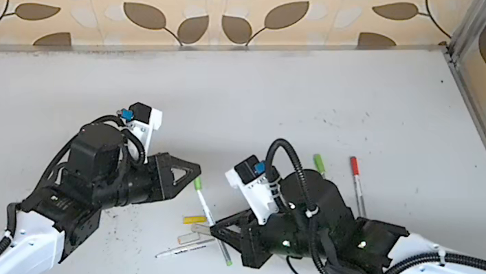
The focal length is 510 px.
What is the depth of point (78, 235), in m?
0.608
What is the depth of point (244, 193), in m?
0.722
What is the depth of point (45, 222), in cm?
58.7
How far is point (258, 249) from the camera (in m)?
0.708
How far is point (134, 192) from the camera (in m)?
0.706
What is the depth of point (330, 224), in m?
0.623
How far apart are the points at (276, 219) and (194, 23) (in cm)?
62.8
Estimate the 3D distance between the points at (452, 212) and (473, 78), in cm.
44.0
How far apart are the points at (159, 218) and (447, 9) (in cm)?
81.9
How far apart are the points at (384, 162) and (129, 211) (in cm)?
52.2
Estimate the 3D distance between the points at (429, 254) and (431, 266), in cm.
1.7
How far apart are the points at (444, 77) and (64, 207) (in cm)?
95.6
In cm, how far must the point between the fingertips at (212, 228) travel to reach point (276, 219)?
12.4
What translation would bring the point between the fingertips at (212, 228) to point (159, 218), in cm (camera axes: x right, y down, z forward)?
-9.1, 2.2, 16.1
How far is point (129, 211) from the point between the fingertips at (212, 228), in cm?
23.0
